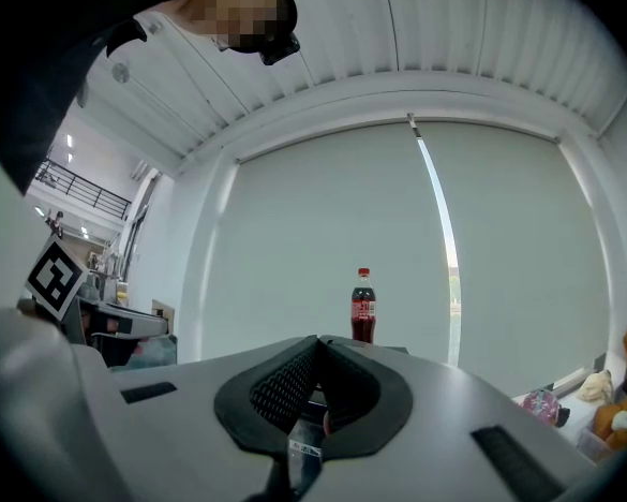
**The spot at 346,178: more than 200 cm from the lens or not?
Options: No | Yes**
No

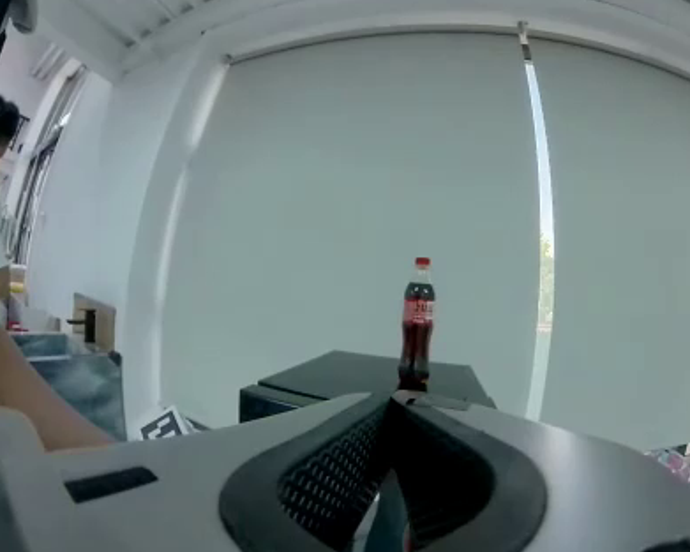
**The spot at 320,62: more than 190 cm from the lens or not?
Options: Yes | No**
No

